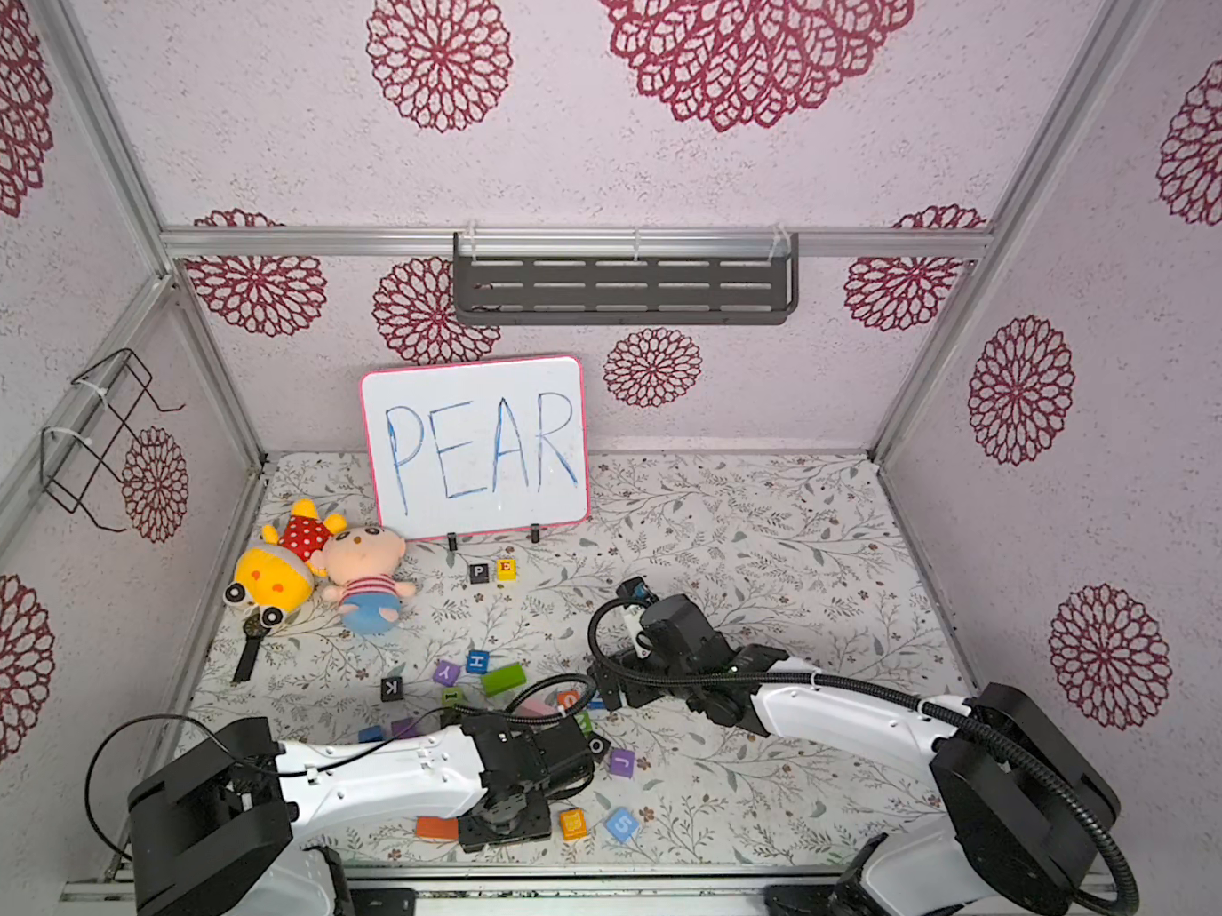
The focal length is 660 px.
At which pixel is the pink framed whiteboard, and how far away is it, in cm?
(479, 446), 106.2 cm
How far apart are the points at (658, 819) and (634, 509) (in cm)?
51.3
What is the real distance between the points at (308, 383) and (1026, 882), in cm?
113.1
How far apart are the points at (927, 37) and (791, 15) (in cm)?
16.7
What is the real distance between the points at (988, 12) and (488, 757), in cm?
98.7
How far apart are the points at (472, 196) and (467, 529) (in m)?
0.498
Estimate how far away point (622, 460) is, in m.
1.234
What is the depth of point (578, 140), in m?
0.858
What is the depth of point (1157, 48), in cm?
72.5
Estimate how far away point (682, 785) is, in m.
0.861
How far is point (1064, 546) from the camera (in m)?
0.860
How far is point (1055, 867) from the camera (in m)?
0.427
